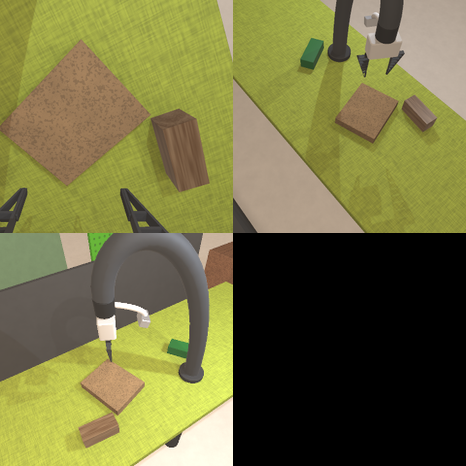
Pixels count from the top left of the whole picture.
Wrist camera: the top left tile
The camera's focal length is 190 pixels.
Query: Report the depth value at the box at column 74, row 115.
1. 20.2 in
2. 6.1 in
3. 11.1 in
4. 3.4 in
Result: 3. 11.1 in
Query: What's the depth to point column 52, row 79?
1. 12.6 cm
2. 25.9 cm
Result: 2. 25.9 cm
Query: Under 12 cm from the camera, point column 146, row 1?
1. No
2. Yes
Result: 1. No
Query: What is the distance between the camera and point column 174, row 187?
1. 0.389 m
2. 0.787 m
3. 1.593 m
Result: 1. 0.389 m
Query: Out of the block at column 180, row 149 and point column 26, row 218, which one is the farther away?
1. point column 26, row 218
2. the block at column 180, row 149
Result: 1. point column 26, row 218
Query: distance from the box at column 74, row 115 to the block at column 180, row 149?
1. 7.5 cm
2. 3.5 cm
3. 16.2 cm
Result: 3. 16.2 cm
